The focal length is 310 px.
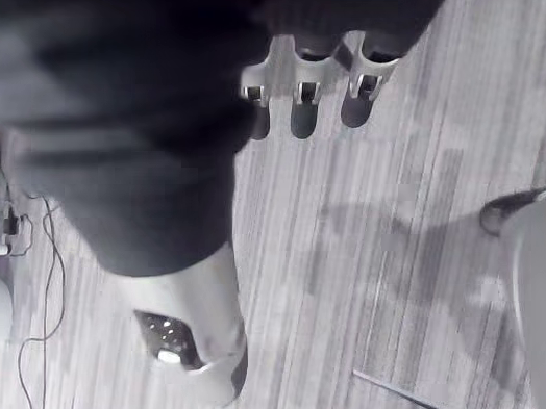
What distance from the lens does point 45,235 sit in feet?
3.898

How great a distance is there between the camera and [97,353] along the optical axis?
39.29 inches

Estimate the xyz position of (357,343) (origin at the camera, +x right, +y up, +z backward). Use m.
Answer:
(0.170, -0.282, -0.634)

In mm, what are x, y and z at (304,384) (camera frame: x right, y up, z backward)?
(69, -392, -676)

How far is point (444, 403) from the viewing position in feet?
1.837

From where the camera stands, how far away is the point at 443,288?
0.575 meters

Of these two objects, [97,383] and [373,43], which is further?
[97,383]

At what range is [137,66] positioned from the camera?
4.5 cm

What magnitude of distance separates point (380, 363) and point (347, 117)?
0.592 m

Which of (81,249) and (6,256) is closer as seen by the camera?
(81,249)

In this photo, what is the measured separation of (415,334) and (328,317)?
163 millimetres

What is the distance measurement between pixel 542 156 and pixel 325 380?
56.7 centimetres

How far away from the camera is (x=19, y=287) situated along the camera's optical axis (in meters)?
1.252

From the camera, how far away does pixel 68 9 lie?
0.035 meters

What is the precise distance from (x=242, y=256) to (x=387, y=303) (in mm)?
342

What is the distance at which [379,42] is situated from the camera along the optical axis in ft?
0.336

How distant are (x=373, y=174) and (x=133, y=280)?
24.82 inches

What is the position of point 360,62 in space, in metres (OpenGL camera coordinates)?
(0.034, 0.056, -0.129)

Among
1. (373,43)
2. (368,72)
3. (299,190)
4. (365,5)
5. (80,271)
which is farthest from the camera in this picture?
(80,271)

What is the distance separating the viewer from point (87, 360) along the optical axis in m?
1.022

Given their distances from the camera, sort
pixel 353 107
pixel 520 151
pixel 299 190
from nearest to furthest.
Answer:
pixel 353 107
pixel 520 151
pixel 299 190

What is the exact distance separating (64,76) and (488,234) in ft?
2.121

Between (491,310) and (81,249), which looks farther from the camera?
(81,249)
